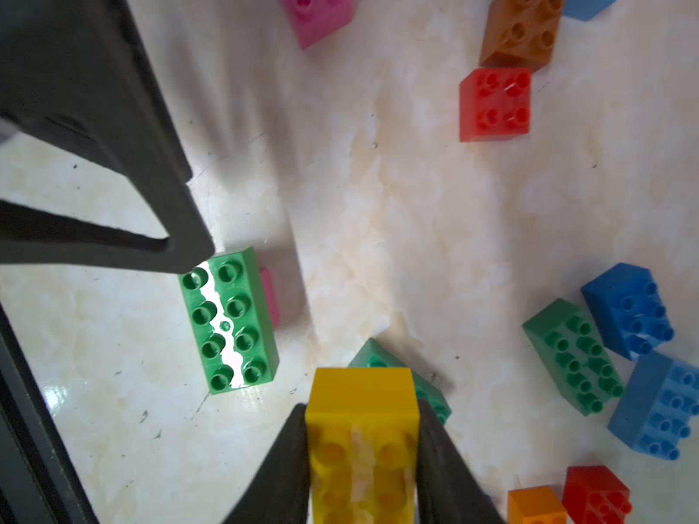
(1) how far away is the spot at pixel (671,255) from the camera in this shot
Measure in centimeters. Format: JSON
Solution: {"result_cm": 19.3}
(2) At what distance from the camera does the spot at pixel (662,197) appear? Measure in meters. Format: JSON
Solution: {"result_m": 0.185}
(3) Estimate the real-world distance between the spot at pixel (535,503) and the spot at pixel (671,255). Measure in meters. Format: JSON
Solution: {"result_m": 0.190}
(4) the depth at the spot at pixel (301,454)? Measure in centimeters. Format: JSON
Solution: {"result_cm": 7.6}
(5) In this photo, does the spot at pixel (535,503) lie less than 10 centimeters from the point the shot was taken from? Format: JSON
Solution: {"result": false}
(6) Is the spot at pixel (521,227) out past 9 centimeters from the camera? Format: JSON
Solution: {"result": true}
